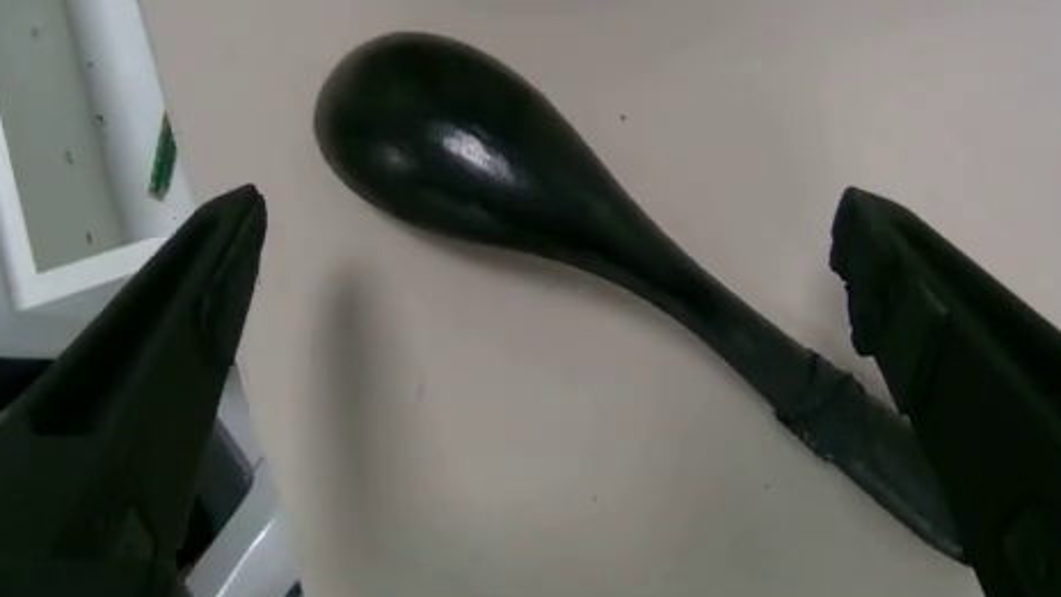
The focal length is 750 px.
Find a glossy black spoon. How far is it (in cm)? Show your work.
Location: (447, 140)
Opposite edges: (334, 71), (892, 411)
Size in the image = √((892 - 334)² + (411 - 71)²) = 653 px
Real size ≈ 13.4 cm
Distance = focal length · real size / size in the image = 750 · 13.4 / 653 = 15.4 cm
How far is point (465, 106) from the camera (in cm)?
14.3
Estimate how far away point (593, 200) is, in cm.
13.9
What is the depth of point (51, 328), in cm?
46.3
